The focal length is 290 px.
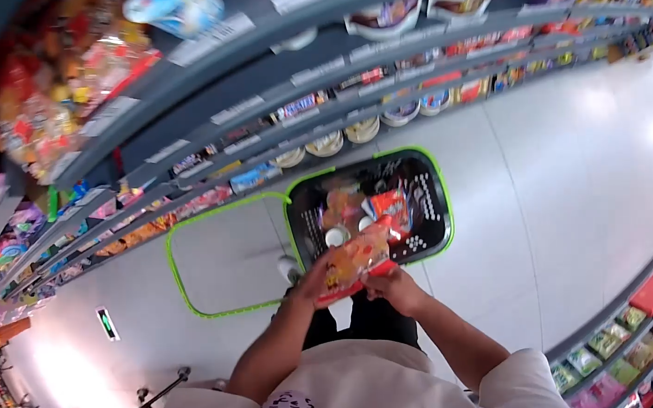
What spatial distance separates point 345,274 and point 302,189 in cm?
45.2

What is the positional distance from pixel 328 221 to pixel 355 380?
0.843 metres

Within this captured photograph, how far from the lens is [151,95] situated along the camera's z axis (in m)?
0.299

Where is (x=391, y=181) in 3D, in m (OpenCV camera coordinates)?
(0.255, -0.087, 1.105)

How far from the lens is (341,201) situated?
1165 mm

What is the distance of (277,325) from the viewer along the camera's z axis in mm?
477

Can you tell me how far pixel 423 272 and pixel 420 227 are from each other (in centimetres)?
31.5

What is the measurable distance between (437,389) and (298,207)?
745mm

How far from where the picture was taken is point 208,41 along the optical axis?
26.2 centimetres

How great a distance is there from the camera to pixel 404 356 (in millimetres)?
481

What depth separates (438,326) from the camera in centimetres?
41.5

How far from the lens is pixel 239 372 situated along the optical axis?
0.370m

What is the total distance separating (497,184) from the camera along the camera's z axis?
46.97 inches

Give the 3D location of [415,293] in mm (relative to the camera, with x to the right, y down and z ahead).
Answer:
(149, 150, 445)

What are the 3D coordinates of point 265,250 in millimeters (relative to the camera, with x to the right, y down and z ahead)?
(-277, 210, 1264)

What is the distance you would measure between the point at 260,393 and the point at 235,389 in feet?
0.129

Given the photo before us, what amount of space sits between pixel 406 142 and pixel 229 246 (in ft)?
2.879

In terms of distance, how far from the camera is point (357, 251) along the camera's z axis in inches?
20.73
